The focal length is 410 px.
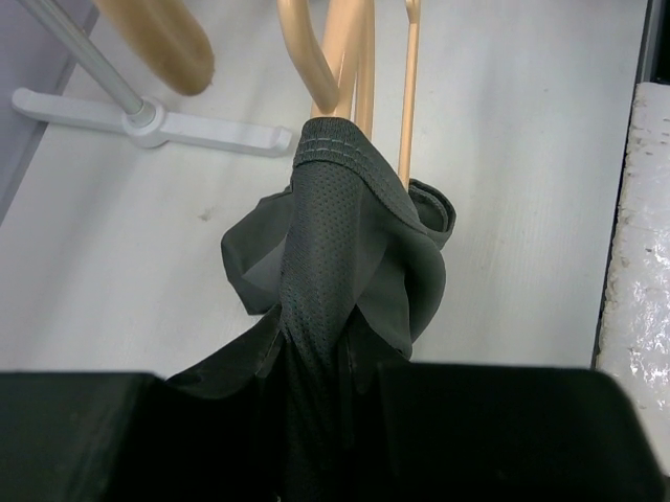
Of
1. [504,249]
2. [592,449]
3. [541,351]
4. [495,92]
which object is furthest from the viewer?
[495,92]

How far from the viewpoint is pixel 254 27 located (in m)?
0.536

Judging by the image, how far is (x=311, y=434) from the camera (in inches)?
3.76

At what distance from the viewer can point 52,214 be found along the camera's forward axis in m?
0.508

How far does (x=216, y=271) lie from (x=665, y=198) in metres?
0.494

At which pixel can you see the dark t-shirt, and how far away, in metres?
[345,251], 0.108 metres

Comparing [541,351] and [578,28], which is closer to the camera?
[541,351]

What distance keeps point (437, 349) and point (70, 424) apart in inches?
16.52

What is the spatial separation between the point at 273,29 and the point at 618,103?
426mm

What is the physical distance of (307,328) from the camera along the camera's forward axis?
10.1cm

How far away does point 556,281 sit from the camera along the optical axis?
1.390ft

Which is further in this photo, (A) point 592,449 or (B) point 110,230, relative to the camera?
(B) point 110,230

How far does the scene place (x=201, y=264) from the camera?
1.547ft

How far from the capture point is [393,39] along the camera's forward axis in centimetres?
50.9

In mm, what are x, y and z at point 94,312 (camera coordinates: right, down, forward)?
(-275, 63, 473)

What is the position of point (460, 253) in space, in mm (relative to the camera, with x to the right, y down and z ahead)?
(140, -5, 441)

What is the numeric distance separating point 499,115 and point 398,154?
0.126m

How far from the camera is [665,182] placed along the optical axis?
432 millimetres
